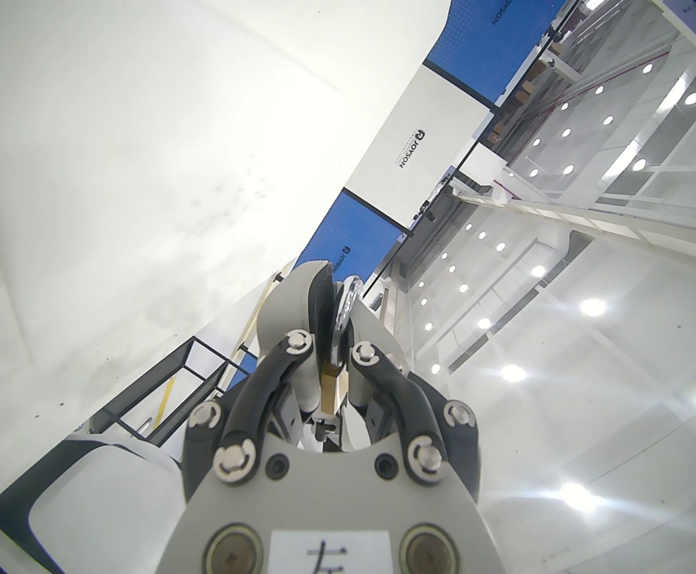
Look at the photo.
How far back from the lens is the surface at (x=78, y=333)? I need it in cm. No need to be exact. Around 16 centimeters.
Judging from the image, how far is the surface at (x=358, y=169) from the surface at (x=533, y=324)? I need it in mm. About 7824 millimeters apart.
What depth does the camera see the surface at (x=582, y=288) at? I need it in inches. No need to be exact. The surface at (x=582, y=288) sits about 277 inches away.
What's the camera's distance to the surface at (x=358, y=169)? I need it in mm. Close to 2984 millimeters.
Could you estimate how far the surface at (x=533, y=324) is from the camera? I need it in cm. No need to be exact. 773 centimeters.
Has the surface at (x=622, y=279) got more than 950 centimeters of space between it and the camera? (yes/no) No.
